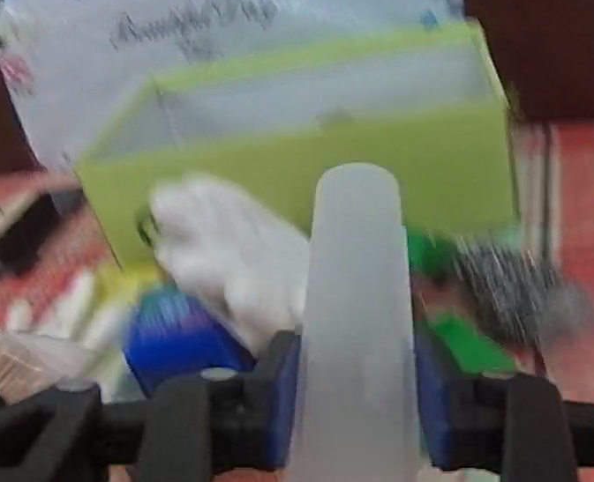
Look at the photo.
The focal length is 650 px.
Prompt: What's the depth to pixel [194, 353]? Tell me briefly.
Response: I'd say 11.7 inches.

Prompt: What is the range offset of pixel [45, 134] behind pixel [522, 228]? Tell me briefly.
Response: It's 11.2 inches farther away.

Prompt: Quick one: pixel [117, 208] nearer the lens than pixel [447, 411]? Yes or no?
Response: no

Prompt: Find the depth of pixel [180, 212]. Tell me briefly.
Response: That's 10.5 inches.

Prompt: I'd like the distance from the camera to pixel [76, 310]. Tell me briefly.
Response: It's roughly 15.4 inches from the lens.

